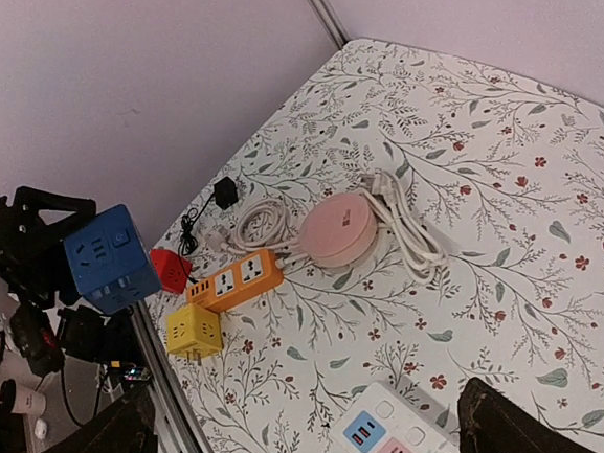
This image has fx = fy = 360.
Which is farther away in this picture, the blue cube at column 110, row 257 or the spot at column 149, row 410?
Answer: blue cube at column 110, row 257
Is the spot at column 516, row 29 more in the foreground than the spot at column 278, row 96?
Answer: Yes
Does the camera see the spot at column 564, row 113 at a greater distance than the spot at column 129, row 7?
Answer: No
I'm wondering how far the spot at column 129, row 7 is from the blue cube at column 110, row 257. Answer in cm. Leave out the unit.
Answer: 50.5
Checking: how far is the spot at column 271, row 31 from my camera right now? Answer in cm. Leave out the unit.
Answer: 66.6
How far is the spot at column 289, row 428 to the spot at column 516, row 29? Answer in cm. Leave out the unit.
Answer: 60.1
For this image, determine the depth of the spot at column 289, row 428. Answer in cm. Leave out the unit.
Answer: 37.8
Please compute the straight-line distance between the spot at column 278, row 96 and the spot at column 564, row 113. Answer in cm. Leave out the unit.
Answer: 57.5
